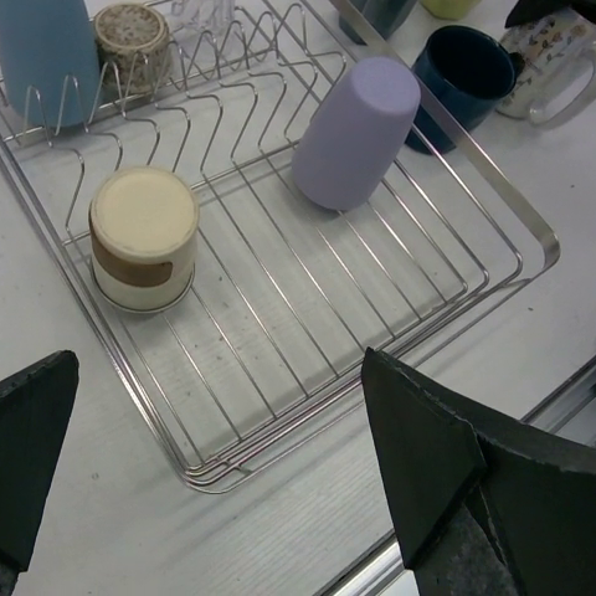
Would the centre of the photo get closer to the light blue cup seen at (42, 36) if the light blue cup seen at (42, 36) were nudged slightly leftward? no
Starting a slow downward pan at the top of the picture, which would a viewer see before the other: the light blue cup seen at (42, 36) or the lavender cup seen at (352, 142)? the light blue cup
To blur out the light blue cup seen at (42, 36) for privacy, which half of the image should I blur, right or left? left
